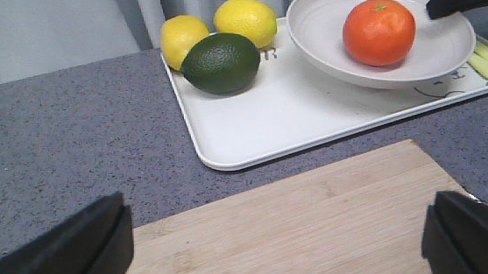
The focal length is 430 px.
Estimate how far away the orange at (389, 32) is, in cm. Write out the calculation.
Physical size: about 7.3 cm
Edges: (343, 32), (415, 32)
Size in the image = 415 - 343 = 72 px
Distance = focal length * physical size / size in the image = 430 * 7.3 / 72 = 43.6 cm
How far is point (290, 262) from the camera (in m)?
0.297
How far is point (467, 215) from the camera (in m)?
0.096
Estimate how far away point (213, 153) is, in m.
0.405
